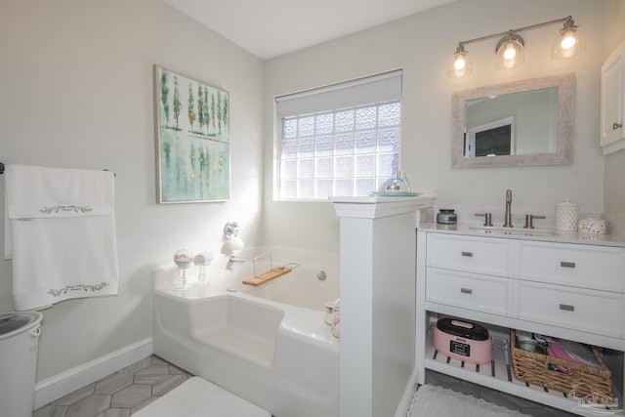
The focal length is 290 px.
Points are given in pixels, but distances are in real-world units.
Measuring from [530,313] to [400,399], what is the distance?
0.81 meters

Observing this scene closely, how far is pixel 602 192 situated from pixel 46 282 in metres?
3.16

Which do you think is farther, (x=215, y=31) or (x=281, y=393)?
(x=215, y=31)

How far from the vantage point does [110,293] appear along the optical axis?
1.75m

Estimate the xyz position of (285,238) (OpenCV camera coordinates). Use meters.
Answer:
(-0.28, 0.31, 2.98)

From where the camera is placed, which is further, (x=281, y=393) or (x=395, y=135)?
(x=395, y=135)

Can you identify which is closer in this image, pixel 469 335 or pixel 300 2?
pixel 469 335

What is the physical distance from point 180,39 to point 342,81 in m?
1.36

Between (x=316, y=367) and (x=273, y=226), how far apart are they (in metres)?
1.87

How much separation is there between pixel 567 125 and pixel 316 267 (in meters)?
2.10

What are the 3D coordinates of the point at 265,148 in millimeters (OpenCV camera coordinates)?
(-503, -633, 3084)

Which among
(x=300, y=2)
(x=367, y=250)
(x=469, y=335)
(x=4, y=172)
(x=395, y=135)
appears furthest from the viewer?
(x=395, y=135)

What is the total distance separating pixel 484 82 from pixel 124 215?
262 centimetres

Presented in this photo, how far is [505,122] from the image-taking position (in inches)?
77.6

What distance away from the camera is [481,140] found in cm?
204

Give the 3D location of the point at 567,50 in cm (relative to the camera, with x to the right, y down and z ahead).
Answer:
(146, -90, 166)

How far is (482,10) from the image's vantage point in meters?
2.02

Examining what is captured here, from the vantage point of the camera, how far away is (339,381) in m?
1.23

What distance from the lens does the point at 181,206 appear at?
2270 millimetres

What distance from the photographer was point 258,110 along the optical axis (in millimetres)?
3008

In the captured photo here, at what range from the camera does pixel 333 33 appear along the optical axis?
2.54 meters

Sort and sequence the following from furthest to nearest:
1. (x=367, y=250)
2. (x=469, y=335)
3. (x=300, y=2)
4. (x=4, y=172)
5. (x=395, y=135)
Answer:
1. (x=395, y=135)
2. (x=300, y=2)
3. (x=469, y=335)
4. (x=4, y=172)
5. (x=367, y=250)

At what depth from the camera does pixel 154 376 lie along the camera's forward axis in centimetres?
186
